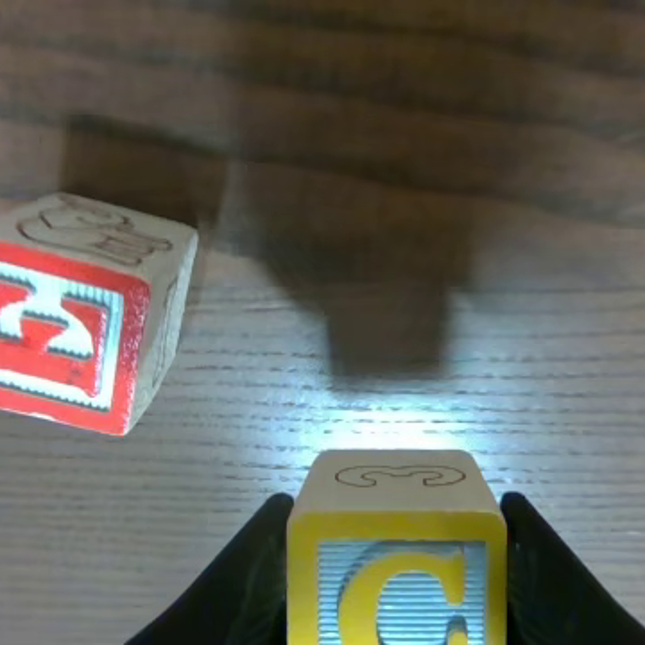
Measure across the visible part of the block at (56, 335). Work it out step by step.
Real size ≈ 4.1 cm
Endpoints: (37, 416), (89, 199)
Apparent size = √((89 - 37)² + (416 - 199)²) = 223 px
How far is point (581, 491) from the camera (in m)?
0.142
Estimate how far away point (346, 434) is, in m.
0.135
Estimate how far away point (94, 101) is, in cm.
10.6
